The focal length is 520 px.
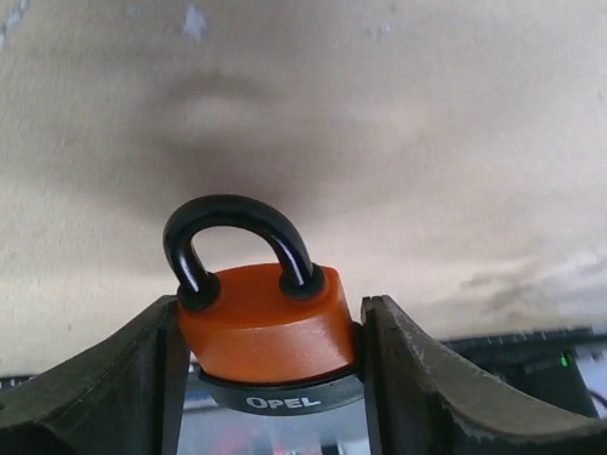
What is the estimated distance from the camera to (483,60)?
11.8cm

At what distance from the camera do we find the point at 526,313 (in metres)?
0.357

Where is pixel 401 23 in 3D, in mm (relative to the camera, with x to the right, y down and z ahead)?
(20, -41, 104)

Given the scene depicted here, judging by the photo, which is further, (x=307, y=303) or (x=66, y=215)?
(x=66, y=215)

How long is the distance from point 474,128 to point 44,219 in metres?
0.121

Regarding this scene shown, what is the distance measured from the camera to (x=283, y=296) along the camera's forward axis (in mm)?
122

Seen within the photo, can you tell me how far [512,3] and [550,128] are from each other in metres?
0.057

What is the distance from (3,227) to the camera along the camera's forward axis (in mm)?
142

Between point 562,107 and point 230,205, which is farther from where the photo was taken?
point 562,107

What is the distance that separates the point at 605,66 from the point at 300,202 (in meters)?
0.090

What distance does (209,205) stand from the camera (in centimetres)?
10.9

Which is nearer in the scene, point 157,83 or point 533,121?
point 157,83

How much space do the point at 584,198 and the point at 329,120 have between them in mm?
127

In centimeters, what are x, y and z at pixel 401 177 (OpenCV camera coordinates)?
(3.0, -1.5, 16.0)

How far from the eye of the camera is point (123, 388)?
0.092m

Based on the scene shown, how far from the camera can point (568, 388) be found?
17.22 inches

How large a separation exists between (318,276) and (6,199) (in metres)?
0.081

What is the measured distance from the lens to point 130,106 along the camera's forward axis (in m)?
0.111

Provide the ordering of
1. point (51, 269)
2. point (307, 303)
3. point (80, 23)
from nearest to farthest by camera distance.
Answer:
point (80, 23) → point (307, 303) → point (51, 269)

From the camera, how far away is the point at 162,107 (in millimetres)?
112

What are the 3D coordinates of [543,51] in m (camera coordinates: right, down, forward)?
(0.056, -0.041, 0.119)

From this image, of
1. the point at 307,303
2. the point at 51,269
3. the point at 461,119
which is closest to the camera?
the point at 307,303

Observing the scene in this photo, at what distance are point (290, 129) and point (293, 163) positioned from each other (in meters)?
0.015
